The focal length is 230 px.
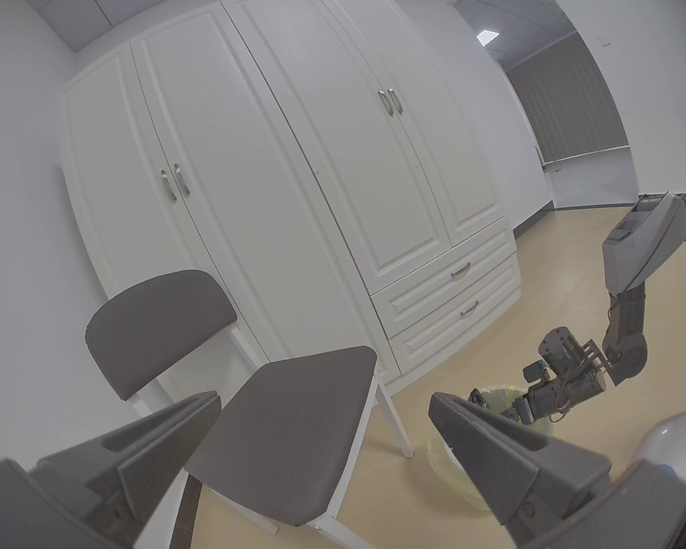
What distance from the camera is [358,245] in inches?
30.01

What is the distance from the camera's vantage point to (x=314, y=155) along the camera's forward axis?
2.267 ft

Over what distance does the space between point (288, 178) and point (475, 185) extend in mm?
773

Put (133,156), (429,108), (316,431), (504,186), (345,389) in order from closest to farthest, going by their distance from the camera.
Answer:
(316,431)
(345,389)
(133,156)
(429,108)
(504,186)

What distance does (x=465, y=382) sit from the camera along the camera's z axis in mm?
778

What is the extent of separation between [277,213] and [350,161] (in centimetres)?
29.8

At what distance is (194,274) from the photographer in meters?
0.568

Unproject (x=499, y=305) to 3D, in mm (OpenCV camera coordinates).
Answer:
(766, 146, 1009)

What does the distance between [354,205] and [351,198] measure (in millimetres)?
25

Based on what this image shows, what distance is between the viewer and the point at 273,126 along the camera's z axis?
0.642m

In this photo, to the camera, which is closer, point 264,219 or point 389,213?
point 264,219

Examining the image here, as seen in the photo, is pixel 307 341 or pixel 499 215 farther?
pixel 499 215

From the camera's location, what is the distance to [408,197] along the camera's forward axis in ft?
2.633

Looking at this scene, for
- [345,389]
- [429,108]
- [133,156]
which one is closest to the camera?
[345,389]

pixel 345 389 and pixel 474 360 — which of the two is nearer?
pixel 345 389

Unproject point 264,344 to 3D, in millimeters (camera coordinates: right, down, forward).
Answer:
(-251, 225, 701)

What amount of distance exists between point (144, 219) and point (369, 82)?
90.6cm

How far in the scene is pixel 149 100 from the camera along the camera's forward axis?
0.500 m

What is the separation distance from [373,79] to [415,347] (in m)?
1.040

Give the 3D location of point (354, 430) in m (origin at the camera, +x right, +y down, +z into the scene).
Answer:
(0.022, 0.245, 0.320)

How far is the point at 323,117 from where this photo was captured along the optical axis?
2.245ft

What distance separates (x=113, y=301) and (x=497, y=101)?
280.0 centimetres

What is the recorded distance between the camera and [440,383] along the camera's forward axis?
83.8cm
